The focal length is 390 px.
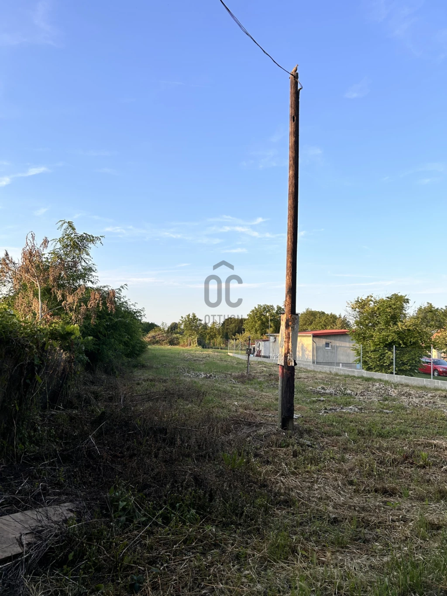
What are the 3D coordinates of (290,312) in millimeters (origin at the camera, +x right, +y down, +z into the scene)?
(1229, 264, 7219)

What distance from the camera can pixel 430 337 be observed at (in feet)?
61.2

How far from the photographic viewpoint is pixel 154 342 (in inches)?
2657

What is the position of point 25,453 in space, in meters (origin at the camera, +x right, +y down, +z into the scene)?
(-2.44, 1.91, 4.86)

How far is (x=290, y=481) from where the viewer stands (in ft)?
15.7

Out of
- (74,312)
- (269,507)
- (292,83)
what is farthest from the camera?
(74,312)

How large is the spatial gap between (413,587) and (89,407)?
622cm

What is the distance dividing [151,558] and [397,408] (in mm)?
9101

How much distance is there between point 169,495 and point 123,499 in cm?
45

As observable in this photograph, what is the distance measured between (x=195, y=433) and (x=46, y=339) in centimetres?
262

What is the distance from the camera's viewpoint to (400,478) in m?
5.03

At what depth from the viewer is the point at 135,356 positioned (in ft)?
73.2

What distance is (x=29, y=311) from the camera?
9727 millimetres

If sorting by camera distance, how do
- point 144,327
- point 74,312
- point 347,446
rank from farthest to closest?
point 144,327 → point 74,312 → point 347,446

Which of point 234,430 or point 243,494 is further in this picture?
point 234,430

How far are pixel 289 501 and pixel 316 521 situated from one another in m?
0.55

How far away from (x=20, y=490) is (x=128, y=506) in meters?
1.18

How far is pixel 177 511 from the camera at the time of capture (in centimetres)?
374

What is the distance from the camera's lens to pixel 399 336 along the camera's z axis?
19172 mm

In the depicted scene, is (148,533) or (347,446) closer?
(148,533)

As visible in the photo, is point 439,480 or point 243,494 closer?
point 243,494

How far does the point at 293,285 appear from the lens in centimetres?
736

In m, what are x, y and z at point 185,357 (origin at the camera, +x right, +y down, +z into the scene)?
(-3.18, 4.94, 32.75)
